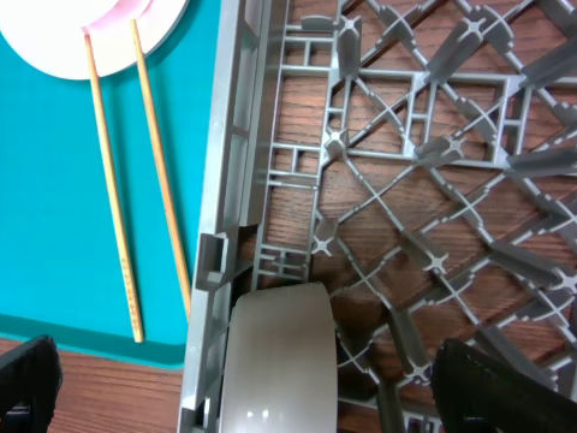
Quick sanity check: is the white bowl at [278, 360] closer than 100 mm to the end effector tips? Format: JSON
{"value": true}
